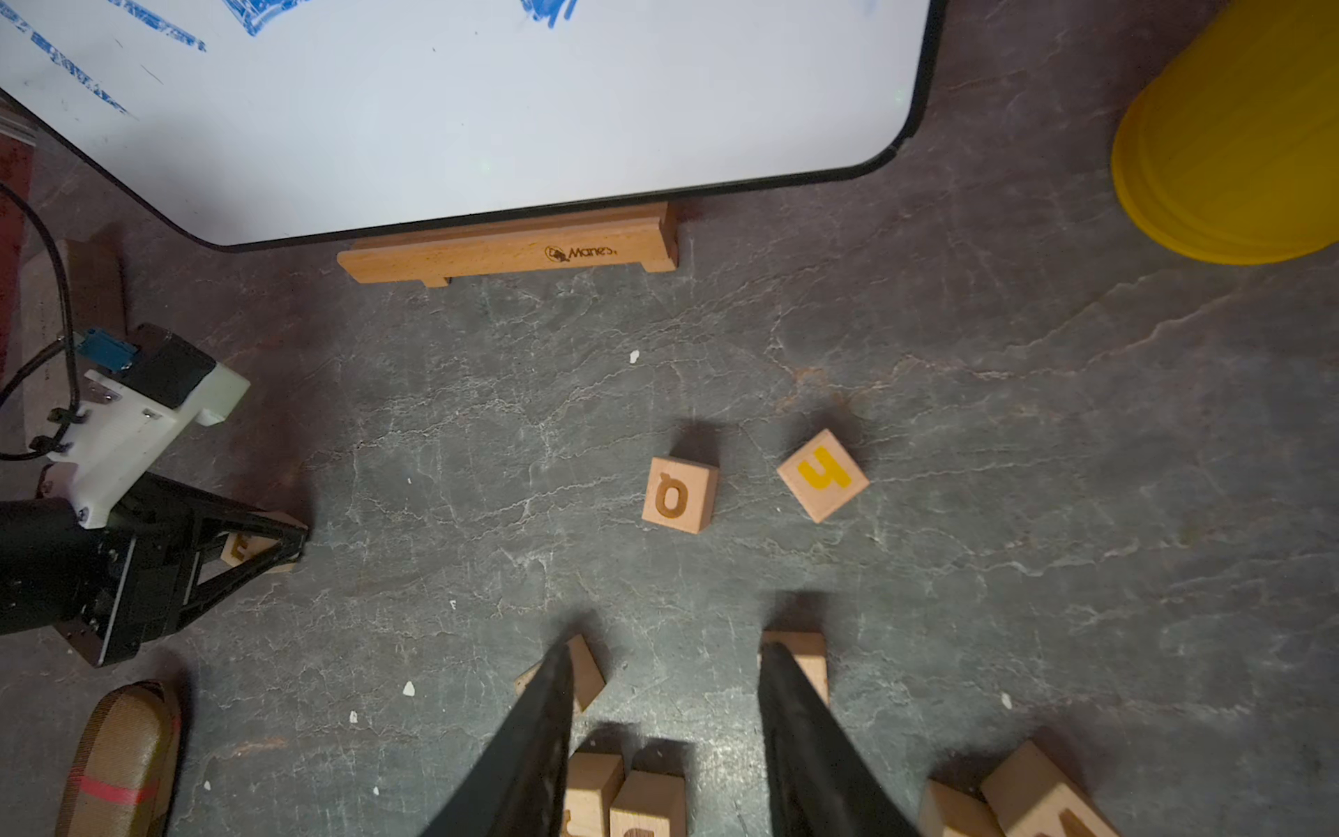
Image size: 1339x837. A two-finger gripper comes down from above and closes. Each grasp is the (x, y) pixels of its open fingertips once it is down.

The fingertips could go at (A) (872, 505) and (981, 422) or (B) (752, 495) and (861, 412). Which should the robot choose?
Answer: B

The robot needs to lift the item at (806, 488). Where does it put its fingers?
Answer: [[778, 506], [863, 441]]

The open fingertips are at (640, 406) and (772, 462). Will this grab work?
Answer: No

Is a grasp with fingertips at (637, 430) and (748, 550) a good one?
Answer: Yes

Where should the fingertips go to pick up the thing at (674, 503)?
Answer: [[642, 481], [734, 503]]

